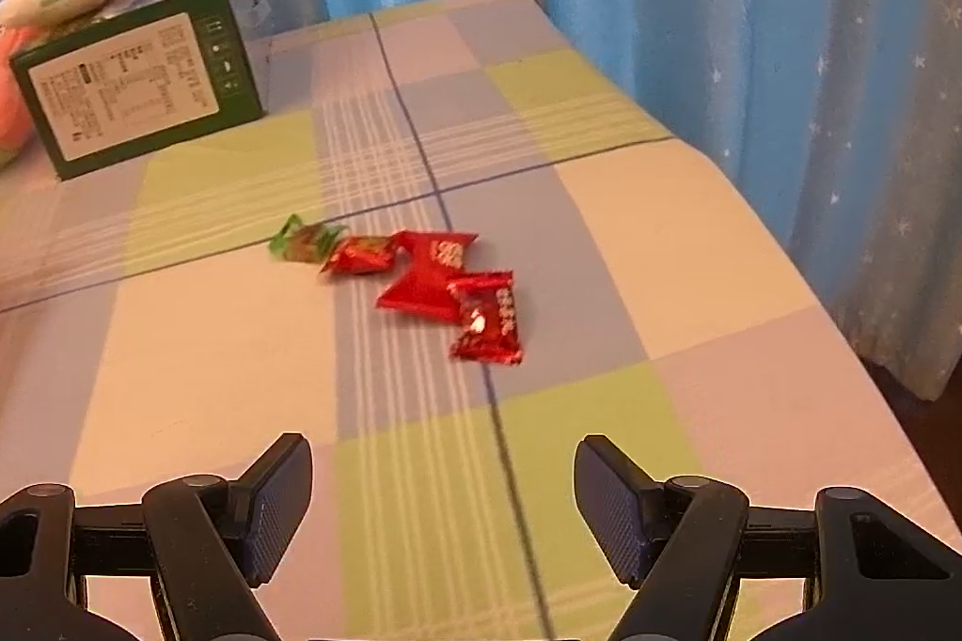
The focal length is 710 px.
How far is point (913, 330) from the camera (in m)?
1.053
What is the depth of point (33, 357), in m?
0.399
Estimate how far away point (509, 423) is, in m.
0.310
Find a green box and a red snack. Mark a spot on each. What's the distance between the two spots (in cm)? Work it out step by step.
Green box: pixel (134, 78), depth ≈ 54.0 cm
Red snack: pixel (483, 294), depth ≈ 35.6 cm
Difference in the image plane ≈ 33.4 cm
Depth difference = 54.0 - 35.6 = 18.4 cm
Distance = sqrt(difference in the image plane^2 + depth difference^2) = sqrt(33.4^2 + 18.4^2) = 38.1 cm
